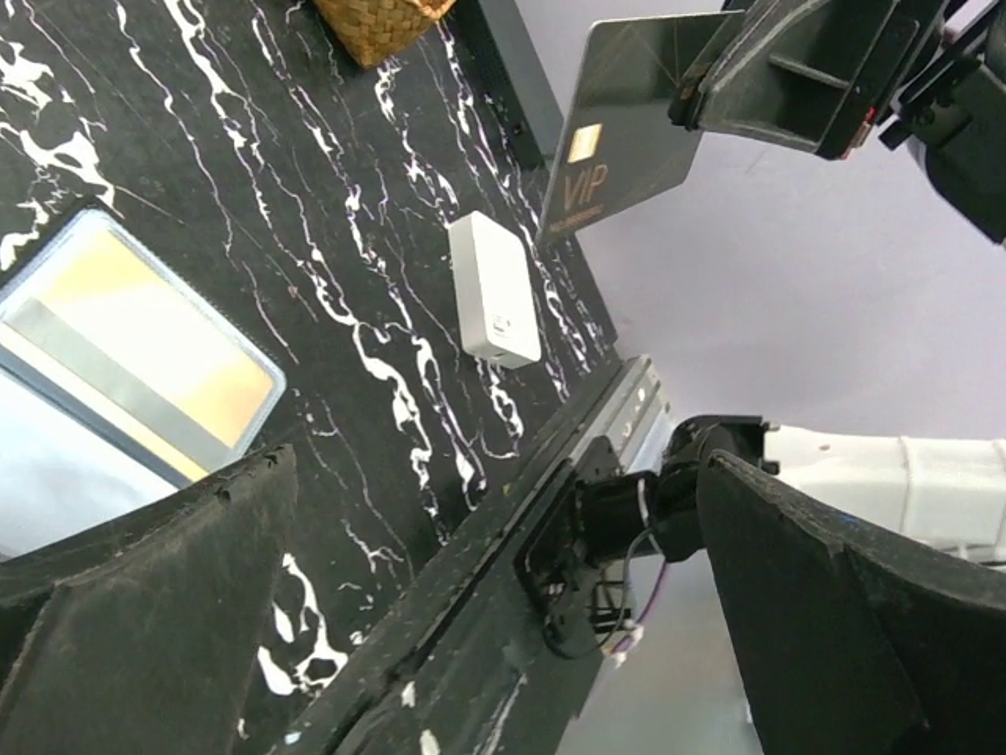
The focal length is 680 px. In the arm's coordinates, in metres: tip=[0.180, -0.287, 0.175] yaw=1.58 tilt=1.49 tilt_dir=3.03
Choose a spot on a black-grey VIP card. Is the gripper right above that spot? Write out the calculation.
Black-grey VIP card: pixel (626, 150)
Spot straight below the gripper: (94, 578)
Gap right in the image: about 0.009 m
Gap up in the image: about 0.086 m
Image right, in the arm's axes = (cos(yaw), sin(yaw)) = (cos(1.58), sin(1.58)) = (-0.009, 1.000)
Image up, in the arm's axes = (-sin(yaw), cos(yaw)) = (-1.000, -0.009)
Move = gap right * image right + gap up * image up = 0.009 * (-0.009, 1.000) + 0.086 * (-1.000, -0.009) = (-0.086, 0.008) m
New position = tip + move = (0.180, -0.287) + (-0.086, 0.008) = (0.094, -0.279) m
Length of the move = sqrt((-0.086)^2 + 0.008^2) = 0.086 m
Lined up (within 0.02 m)? 0.086 >= 0.02, so no
